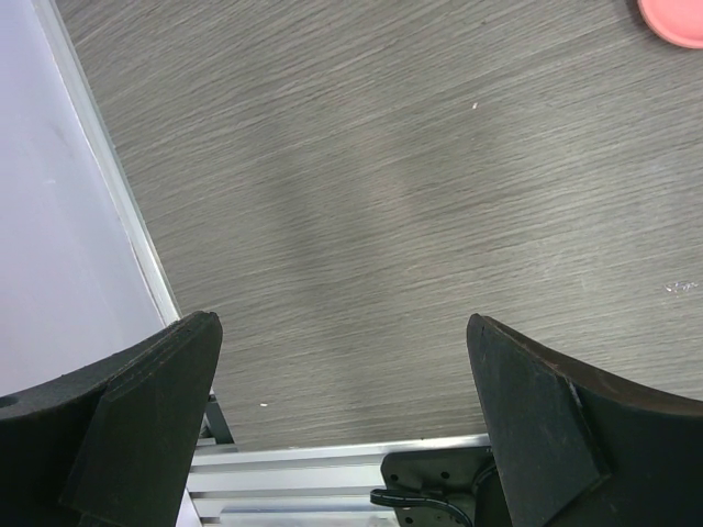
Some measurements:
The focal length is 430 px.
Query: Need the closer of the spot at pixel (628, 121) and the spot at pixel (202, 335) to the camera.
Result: The spot at pixel (202, 335).
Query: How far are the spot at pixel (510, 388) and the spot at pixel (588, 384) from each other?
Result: 3.0 centimeters.
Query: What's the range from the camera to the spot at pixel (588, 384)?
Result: 8.2 centimeters.
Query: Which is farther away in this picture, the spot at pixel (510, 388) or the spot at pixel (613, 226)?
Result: The spot at pixel (613, 226).
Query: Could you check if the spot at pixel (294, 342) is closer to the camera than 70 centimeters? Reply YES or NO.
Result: YES.
